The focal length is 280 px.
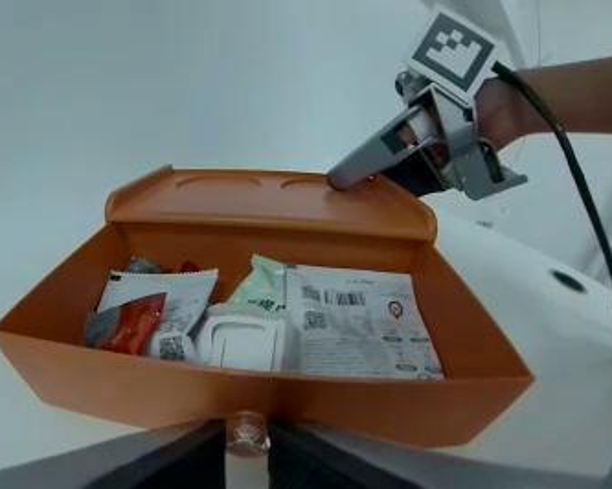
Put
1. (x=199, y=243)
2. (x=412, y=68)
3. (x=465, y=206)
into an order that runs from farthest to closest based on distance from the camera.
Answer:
(x=465, y=206) > (x=412, y=68) > (x=199, y=243)

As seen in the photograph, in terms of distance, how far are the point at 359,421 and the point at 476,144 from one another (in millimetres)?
241

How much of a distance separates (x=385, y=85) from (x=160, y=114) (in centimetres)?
56.6

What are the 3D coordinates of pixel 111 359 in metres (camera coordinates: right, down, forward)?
(-0.080, 0.046, 0.089)

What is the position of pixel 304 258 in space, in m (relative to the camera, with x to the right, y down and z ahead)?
(-0.001, 0.009, 0.195)

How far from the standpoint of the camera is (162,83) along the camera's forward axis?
34.5 cm

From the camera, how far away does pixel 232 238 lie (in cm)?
18.8

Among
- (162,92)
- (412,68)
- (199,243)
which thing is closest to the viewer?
(199,243)

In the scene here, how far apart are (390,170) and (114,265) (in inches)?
10.70

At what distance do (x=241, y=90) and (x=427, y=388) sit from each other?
1.588 feet

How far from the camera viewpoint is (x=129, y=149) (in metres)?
0.34

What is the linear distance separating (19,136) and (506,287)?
0.64 m

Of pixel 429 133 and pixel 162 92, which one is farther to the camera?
pixel 162 92

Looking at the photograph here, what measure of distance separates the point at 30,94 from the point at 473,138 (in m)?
0.47

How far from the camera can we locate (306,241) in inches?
7.60

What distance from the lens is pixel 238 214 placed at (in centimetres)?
18.3

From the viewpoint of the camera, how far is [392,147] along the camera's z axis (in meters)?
0.26

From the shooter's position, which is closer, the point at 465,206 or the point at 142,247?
the point at 142,247

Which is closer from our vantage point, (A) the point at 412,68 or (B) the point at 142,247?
(B) the point at 142,247

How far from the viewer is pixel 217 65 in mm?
392

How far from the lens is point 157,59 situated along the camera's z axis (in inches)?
12.85

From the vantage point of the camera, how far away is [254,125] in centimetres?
48.1

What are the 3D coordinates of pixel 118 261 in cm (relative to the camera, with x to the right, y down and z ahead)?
(-13.5, 0.9, 17.3)
